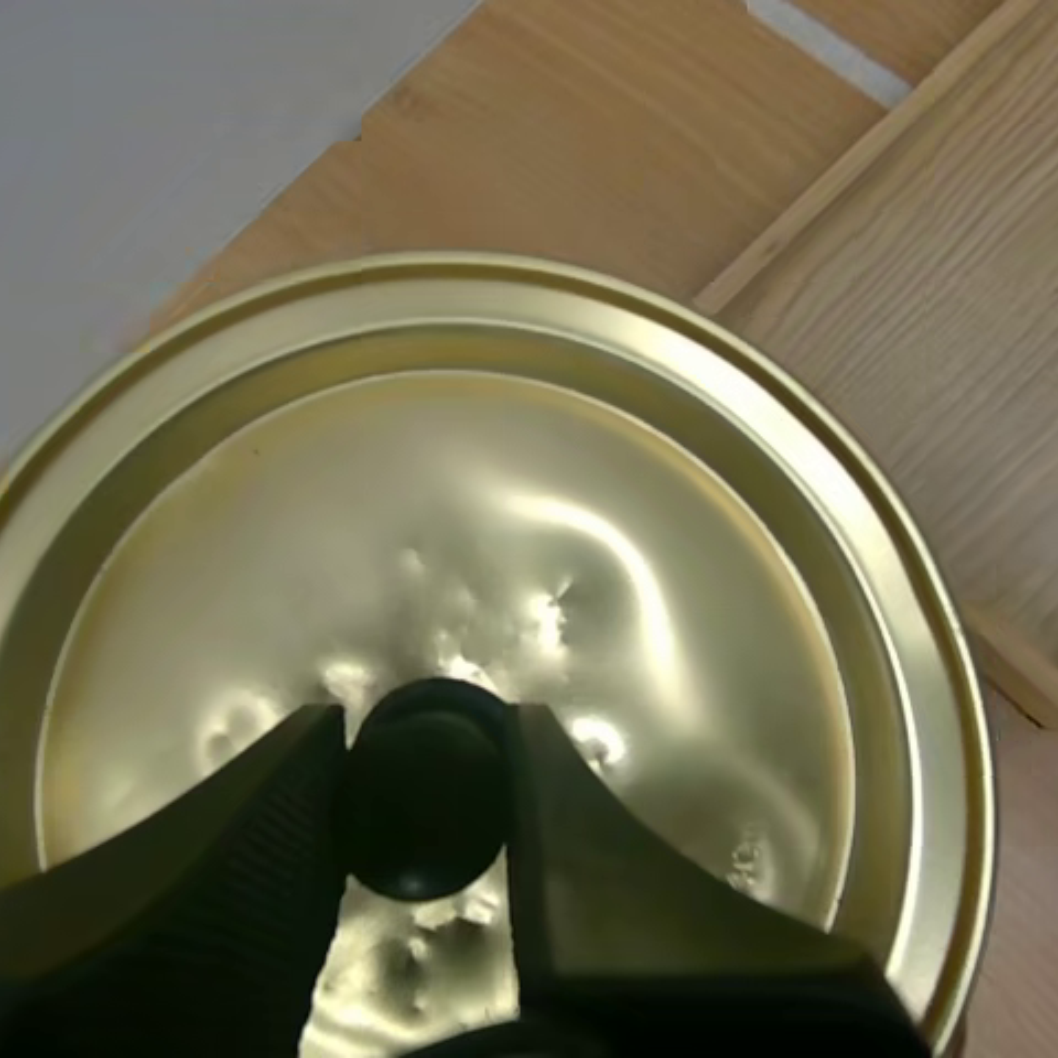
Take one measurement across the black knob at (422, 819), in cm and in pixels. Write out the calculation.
True size: about 3.0 cm
Edge pixels: (422, 682), (422, 900)
Apparent size = 900 - 682 = 218 px
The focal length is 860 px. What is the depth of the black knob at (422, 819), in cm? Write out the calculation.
Depth = focal length * true size / apparent size = 860 * 3.0 / 218 = 11.8 cm
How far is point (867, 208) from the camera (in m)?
0.271
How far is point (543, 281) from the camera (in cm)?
14.1
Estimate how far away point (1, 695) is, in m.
0.141
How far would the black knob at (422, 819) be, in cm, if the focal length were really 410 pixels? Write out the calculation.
Depth = focal length * true size / apparent size = 410 * 3.0 / 218 = 5.6 cm
